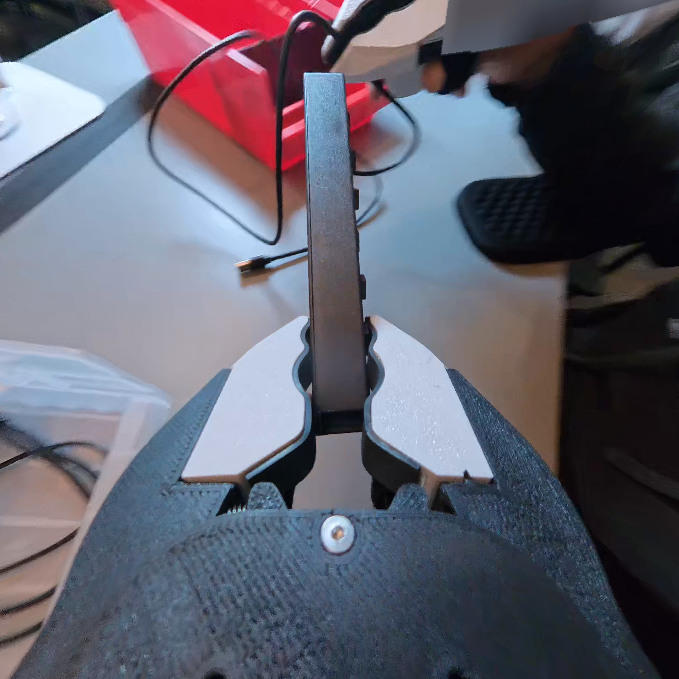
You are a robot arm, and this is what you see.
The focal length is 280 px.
Measured from the camera, the point at (544,89) is two hundred fifty millimetres away.
In camera coordinates, the point at (96,137) has a depth of three hundred thirty-nine millimetres.
The point at (96,137) and the point at (243,76) are two hundred eleven millimetres apart.
Relative to the point at (20,460), the point at (121,215) is further back by ninety-nine millimetres.
Along the camera's viewing axis, the point at (132,420) is one hundred seventy-seven millimetres out.
The Euclidean distance from the point at (202,200) to the point at (20,460) measures two hundred eighty millimetres.
Of the point at (243,76) and the point at (202,200), the shallower in depth is the point at (243,76).
